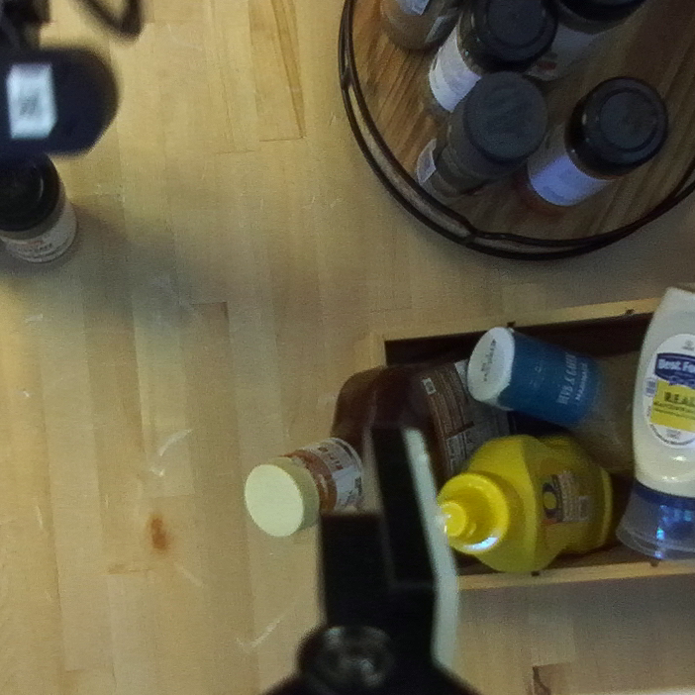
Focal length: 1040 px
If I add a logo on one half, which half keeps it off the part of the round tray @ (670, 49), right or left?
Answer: left
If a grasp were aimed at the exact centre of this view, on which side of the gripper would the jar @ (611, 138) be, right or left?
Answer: right
